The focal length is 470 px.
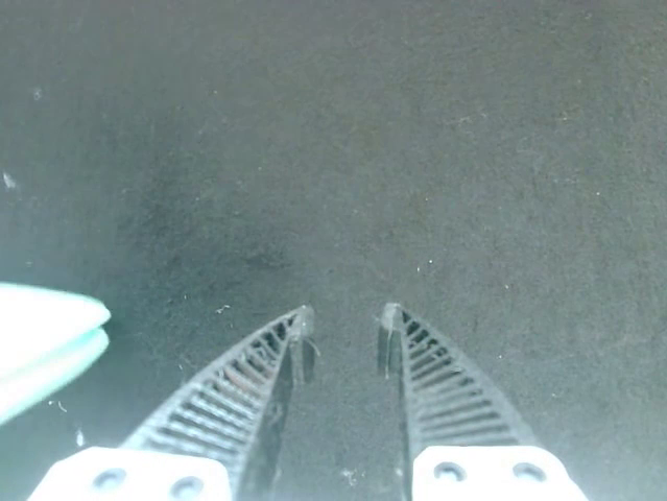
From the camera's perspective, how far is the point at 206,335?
23.4cm

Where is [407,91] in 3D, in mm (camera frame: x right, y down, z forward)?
(37, -80, 237)

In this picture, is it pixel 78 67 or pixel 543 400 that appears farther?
pixel 78 67

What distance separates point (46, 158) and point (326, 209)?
16.3 cm

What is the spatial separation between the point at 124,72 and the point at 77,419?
0.610ft

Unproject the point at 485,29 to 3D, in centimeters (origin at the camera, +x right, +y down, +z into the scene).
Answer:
(7.7, -11.2, 23.8)

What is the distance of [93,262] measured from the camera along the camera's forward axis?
0.25 metres

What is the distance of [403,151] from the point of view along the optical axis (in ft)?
0.76

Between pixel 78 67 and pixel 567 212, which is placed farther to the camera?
pixel 78 67

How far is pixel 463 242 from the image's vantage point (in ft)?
0.72

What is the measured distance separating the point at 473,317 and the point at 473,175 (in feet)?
0.22

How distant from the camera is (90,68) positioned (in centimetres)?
27.3

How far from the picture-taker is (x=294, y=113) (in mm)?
244

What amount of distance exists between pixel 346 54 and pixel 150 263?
0.487 feet

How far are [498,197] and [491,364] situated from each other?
0.253 feet

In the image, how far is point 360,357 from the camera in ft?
0.72

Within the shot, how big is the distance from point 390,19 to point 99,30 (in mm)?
169

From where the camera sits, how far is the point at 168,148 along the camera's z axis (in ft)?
0.84

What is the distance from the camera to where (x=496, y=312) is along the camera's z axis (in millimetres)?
213

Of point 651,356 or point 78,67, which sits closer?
point 651,356

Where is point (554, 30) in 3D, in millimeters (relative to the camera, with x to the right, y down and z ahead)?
(111, -110, 234)
